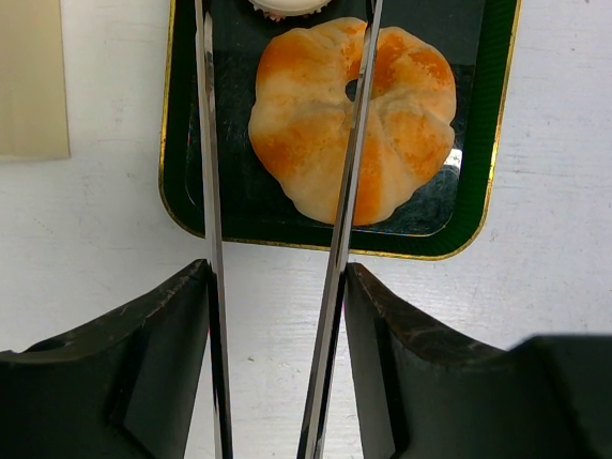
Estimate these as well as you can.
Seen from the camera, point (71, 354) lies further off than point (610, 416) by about 3.7 cm.
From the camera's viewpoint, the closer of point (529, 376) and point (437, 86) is point (529, 376).
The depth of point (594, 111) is 25.9 cm.
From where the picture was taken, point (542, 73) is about 25.3 cm away.
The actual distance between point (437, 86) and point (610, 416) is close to 20.7 cm.
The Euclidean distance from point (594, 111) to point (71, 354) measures 30.3 cm.
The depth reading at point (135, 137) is 24.0 cm.
